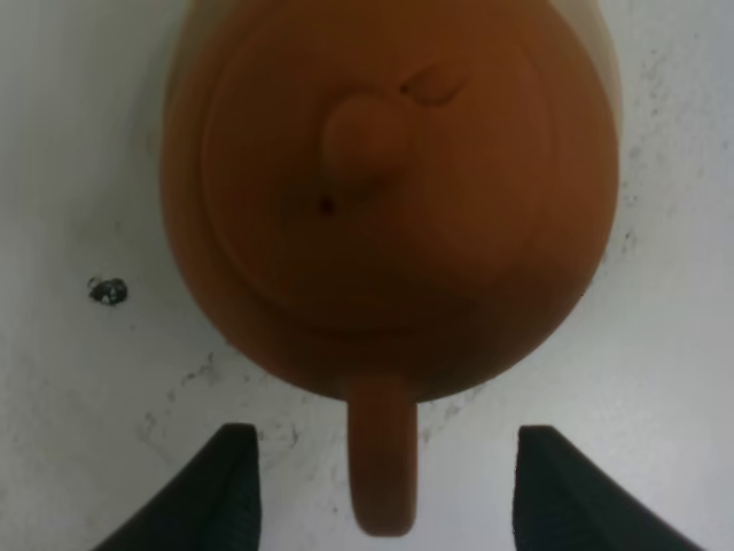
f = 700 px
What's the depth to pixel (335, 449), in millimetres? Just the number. 191
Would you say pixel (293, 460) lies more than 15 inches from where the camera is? Nope
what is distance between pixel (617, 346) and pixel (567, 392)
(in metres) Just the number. 0.018
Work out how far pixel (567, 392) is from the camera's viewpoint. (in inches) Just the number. 7.3
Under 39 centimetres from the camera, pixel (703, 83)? Yep
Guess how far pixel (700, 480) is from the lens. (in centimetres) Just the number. 18.2
